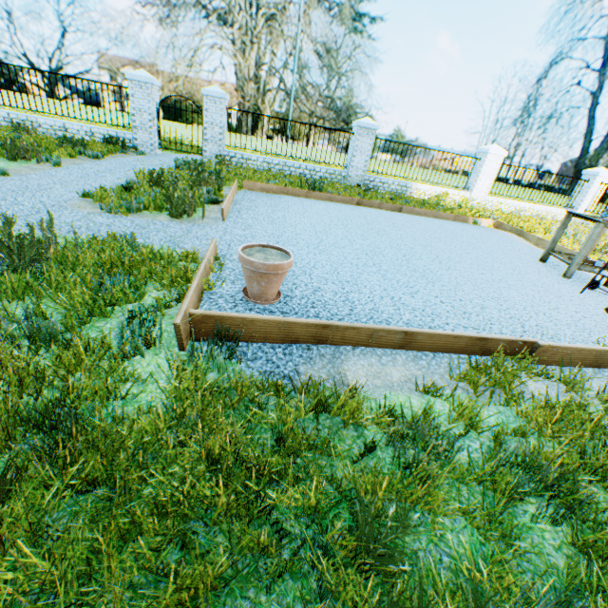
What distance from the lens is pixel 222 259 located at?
3760mm

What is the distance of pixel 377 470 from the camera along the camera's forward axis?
161 cm

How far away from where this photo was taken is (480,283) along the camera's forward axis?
4273 mm

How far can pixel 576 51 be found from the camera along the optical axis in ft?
150

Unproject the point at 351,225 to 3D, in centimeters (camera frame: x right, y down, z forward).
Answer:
(95, -155, 600)

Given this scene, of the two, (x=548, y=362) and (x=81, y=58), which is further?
(x=81, y=58)

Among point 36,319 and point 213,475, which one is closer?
point 213,475

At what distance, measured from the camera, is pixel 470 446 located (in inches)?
78.8

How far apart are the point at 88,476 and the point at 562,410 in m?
3.06

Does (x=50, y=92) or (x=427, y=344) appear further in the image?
(x=50, y=92)

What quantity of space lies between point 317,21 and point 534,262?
64477 millimetres

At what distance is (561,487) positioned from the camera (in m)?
1.73

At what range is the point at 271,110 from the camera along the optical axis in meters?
58.3

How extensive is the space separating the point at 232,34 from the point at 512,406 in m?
68.2

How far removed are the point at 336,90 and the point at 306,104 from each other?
6011mm

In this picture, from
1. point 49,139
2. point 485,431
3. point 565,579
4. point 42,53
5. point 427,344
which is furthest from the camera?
point 42,53

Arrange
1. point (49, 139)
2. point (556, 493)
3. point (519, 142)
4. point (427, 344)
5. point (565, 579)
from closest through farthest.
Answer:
point (565, 579), point (556, 493), point (427, 344), point (49, 139), point (519, 142)

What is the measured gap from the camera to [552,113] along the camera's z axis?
165 ft

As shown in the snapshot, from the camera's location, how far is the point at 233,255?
3.93 meters

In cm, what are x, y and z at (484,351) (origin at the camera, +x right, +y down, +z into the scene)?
(166, 43, 281)

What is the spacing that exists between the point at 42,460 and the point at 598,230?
7.08 m

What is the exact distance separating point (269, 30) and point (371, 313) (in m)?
67.3

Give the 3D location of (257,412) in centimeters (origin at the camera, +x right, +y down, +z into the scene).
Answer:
(-28, 65, 183)
